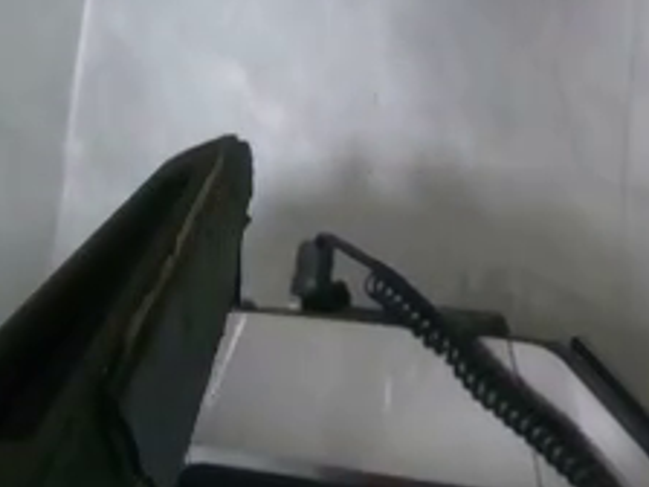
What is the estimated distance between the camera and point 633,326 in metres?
0.76

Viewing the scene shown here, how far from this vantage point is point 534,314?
31.44 inches

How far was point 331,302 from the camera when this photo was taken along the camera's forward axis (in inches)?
25.32

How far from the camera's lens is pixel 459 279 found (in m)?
0.83

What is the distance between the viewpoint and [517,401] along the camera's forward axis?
53.8 cm

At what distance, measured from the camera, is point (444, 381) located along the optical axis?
0.56 meters

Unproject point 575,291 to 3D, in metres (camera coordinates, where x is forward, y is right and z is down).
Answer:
(0.785, 0.212, 0.041)

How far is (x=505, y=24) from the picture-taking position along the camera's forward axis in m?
0.83

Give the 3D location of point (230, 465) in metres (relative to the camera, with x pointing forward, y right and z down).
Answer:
(0.626, -0.054, 0.137)

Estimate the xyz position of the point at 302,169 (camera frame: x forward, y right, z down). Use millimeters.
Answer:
(911, -16, -70)

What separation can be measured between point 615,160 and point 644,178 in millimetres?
30

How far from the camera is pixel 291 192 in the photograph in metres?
0.91

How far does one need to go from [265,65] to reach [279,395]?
42.4 cm

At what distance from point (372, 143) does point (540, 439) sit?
0.41 meters

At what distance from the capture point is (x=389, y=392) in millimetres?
579

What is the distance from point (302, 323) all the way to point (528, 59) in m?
0.35

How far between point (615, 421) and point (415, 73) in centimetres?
43.6

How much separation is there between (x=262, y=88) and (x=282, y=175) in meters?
0.09
